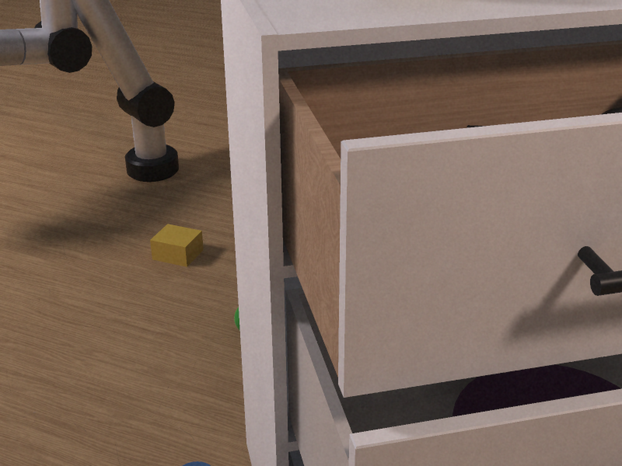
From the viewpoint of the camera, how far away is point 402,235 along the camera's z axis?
17.05 inches

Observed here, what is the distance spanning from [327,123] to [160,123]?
86.3 cm

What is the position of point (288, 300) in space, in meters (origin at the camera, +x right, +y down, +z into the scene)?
(-0.016, 0.050, 0.637)

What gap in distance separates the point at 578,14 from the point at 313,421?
12.54 inches

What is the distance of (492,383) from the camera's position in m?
0.706

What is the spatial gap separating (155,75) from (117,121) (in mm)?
262

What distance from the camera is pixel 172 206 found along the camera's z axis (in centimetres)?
138.3

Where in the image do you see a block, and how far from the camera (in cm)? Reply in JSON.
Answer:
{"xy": [176, 245], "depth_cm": 121.6}

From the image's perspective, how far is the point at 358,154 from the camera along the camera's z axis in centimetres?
40.5

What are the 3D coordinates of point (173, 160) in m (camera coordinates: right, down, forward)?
(-0.231, -0.122, 1.465)

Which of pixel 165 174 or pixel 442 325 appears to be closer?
pixel 442 325

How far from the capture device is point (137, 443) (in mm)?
923

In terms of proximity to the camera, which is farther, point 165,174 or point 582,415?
point 165,174

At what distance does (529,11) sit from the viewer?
21.95 inches

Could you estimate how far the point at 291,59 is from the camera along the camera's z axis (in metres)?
0.724

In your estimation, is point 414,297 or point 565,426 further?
point 565,426

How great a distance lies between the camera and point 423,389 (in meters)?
0.715

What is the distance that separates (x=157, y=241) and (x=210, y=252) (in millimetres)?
81
